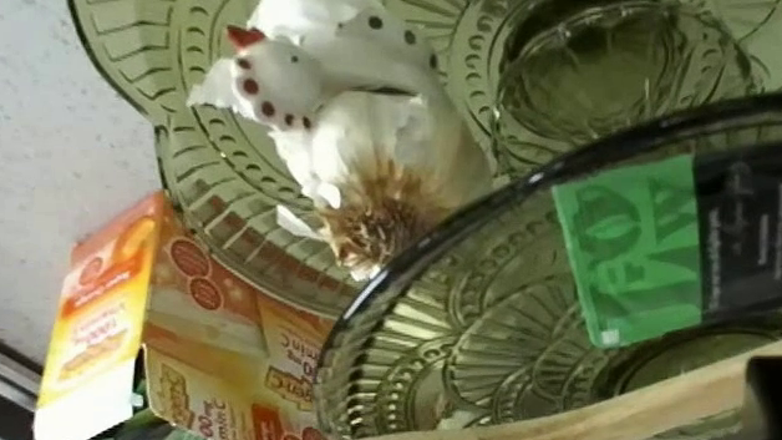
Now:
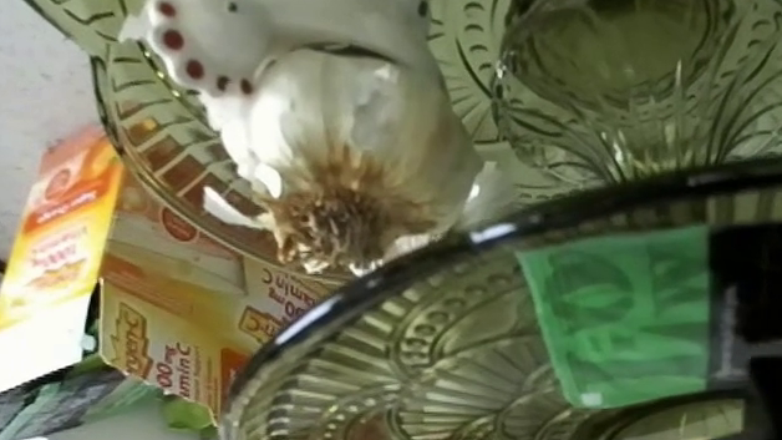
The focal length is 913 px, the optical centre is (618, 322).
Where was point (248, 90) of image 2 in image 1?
[308, 125]
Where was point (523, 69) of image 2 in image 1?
[516, 108]
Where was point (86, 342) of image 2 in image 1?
[135, 399]
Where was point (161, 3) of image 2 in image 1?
[238, 60]
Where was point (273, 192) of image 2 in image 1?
[333, 205]
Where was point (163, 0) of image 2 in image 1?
[240, 58]
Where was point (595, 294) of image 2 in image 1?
[612, 226]
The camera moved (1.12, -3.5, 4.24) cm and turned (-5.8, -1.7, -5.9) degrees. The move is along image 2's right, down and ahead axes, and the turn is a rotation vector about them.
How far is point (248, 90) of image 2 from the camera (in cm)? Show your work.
In image 1: (308, 125)
Lens distortion: small
Without the rotation = (308, 125) rotated by (5.8, 1.7, 5.9) degrees = (356, -2)
Shift in x = 356 - 248 = 108 px
Pixels from centre = 356 - 618 = -262 px
Depth = (focal length * move right - pixels from centre * move ahead) / shift = (913 * 1.12 - (-262) * 4.24) / 108 = (1022.56 - (-1110.88)) / 108 = 2133.44 / 108 = 19.8 cm
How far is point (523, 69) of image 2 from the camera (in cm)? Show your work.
In image 1: (516, 108)
Lens distortion: small
Without the rotation = (516, 108) rotated by (5.8, 1.7, 5.9) degrees = (569, 0)
Shift in y = 0 - 69 = -69 px
Pixels from centre = 0 - 322 = -322 px
Depth = (focal length * move down - pixels from centre * move ahead) / shift = (913 * (-3.5) - (-322) * 4.24) / (-69) = (-3195.5 - (-1365.28)) / (-69) = -1830.22 / (-69) = 26.5 cm
